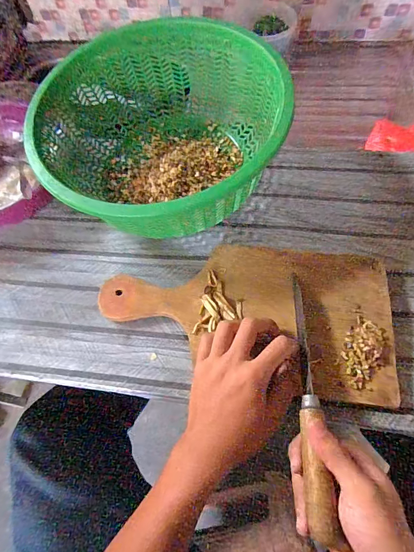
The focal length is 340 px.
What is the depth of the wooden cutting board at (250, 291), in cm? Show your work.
Endpoints: (99, 295), (394, 335)
Real size ≈ 36.1 cm
Apparent size = sqrt((394 - 99)^2 + (335 - 295)^2) = 298 px
Depth = focal length * real size / apparent size = 340 * 36.1 / 298 = 41.2 cm
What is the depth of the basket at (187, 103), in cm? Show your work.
Endpoints: (24, 124), (292, 124)
Real size ≈ 37.4 cm
Apparent size = 292 - 24 = 268 px
Depth = focal length * real size / apparent size = 340 * 37.4 / 268 = 47.4 cm
